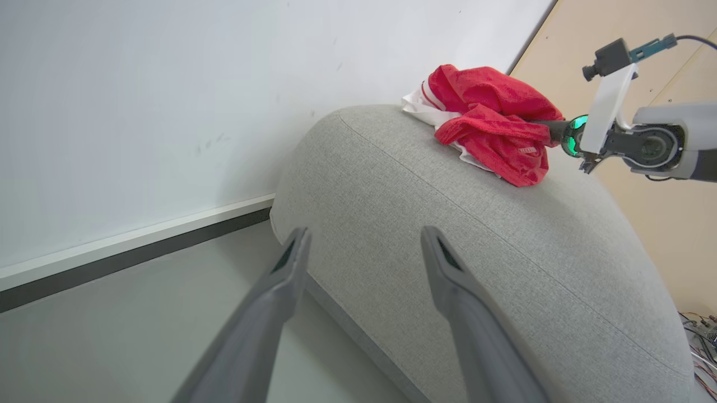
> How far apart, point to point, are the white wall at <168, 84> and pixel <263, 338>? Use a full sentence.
The estimated distance from pixel <263, 338> to the white wall at <168, 84> is 36.2 cm.
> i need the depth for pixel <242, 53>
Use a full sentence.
The distance between the camera and pixel <242, 53> comes out to 35.2 cm.
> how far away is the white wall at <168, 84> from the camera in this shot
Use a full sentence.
Measured from the camera, the white wall at <168, 84> is 31.0 cm away.
